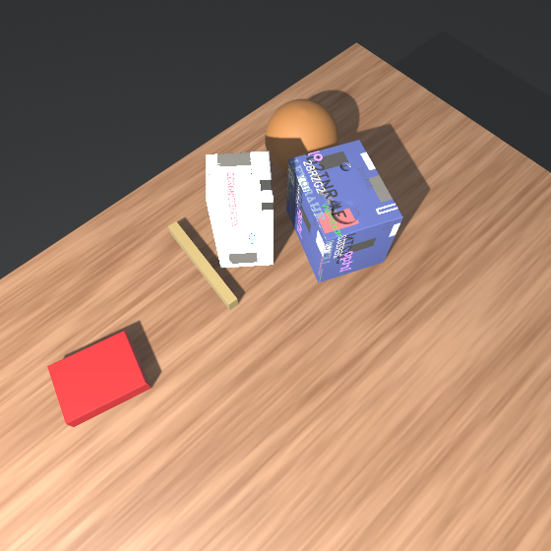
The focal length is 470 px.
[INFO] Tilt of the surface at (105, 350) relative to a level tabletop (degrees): 0
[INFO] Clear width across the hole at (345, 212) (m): 0.021
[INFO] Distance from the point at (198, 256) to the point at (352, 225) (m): 0.134
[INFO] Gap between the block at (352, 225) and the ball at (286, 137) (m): 0.013
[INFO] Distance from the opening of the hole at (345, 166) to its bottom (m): 0.003
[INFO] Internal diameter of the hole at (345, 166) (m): 0.009
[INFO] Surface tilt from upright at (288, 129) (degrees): 54
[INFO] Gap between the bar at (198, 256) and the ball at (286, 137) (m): 0.101
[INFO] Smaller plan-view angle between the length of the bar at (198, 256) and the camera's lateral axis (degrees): 53
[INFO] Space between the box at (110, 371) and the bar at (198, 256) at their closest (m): 0.076
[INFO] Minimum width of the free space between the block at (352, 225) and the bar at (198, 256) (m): 0.069
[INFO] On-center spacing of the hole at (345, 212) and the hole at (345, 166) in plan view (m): 0.042
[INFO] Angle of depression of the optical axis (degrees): 63
